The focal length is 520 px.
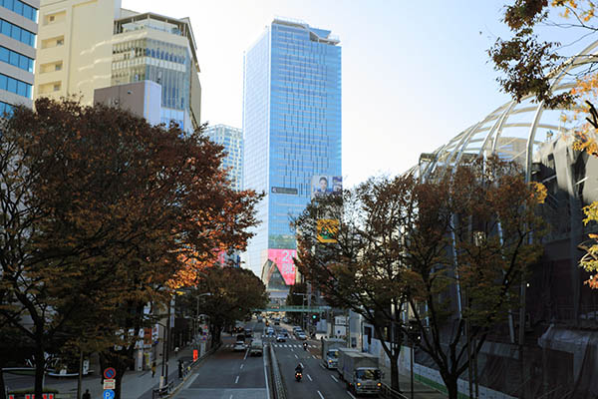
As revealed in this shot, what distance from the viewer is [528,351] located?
27000 mm

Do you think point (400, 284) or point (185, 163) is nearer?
point (185, 163)

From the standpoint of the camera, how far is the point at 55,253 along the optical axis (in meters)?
16.8

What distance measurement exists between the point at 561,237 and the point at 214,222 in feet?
55.0

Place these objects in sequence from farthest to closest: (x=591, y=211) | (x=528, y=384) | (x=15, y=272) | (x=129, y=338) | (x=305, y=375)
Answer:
(x=305, y=375) → (x=528, y=384) → (x=129, y=338) → (x=15, y=272) → (x=591, y=211)

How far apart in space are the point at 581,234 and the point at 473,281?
5.26 metres

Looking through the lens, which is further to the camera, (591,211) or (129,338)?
(129,338)

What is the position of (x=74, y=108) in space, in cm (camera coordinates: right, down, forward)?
(-822, -334, 1898)

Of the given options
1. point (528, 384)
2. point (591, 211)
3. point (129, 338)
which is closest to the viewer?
point (591, 211)

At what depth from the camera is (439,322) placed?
3584 centimetres

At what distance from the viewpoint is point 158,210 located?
17.6 meters

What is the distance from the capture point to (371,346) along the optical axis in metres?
58.6

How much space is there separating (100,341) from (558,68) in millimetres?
15250

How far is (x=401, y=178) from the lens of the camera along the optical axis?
29875 mm

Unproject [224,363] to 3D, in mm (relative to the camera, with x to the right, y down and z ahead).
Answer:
(-7719, 17044, 53938)

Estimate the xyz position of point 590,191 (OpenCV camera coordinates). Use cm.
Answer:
(1306, -38, 2325)

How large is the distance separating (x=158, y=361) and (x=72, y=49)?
4710cm

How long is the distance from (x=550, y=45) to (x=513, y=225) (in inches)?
574

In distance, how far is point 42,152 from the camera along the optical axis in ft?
53.4

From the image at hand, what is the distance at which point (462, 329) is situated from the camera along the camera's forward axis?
3566 centimetres

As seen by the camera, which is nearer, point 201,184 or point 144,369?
point 201,184

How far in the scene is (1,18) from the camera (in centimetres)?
3647

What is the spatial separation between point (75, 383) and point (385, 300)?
23438 millimetres
